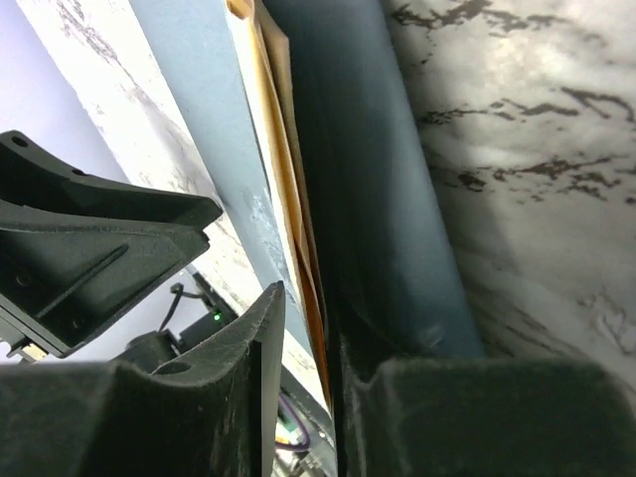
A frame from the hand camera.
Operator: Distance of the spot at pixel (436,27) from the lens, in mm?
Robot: 56 millimeters or so.
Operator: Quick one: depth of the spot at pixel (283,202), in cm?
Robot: Somewhere near 9.0 centimeters.
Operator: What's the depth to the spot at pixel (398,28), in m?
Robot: It's 0.061 meters away.
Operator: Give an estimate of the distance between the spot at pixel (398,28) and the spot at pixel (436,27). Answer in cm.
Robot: Approximately 0.7 centimeters.
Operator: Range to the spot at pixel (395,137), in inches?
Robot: That's 2.8 inches.
